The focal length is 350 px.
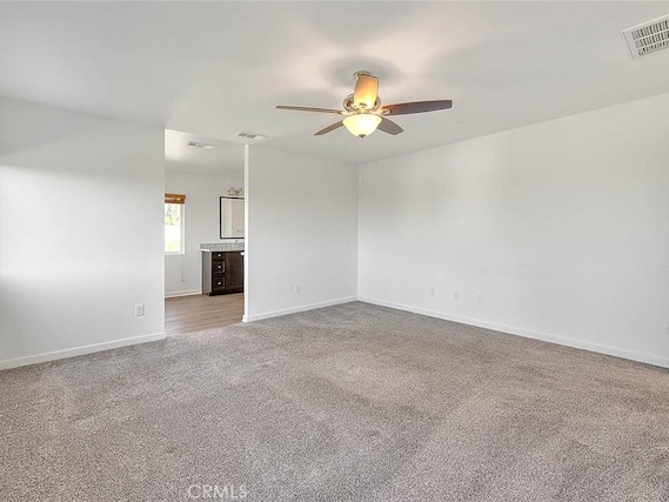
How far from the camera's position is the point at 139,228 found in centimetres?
401

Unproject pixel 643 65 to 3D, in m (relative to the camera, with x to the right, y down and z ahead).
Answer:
(2.31, -1.39, 2.54)

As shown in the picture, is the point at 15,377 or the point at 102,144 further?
the point at 102,144

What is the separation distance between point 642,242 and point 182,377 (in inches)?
172

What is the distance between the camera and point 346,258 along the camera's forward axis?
6223 millimetres

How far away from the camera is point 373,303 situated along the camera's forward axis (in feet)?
19.8

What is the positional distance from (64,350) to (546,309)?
201 inches

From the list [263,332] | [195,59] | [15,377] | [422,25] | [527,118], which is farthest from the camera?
[263,332]

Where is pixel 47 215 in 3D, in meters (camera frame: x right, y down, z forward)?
(-2.74, -0.34, 3.47)

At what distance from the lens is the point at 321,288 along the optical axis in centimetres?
584

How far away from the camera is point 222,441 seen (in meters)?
2.07

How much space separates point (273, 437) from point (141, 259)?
283cm

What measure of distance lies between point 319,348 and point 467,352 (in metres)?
1.55

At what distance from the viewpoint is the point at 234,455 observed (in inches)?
76.5

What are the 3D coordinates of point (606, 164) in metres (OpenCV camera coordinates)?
(2.75, -0.88, 3.45)

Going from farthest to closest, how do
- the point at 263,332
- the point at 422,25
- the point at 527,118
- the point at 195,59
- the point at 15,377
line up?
the point at 263,332
the point at 527,118
the point at 15,377
the point at 195,59
the point at 422,25

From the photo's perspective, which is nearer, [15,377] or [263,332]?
[15,377]

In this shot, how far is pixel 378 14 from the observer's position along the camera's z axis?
1987mm

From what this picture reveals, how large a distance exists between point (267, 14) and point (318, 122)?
1.91 metres

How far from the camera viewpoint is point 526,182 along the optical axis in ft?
13.4

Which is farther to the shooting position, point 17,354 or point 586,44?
point 17,354

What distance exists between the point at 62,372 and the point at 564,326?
4.97 metres

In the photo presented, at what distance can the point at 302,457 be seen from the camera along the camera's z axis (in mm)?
1911
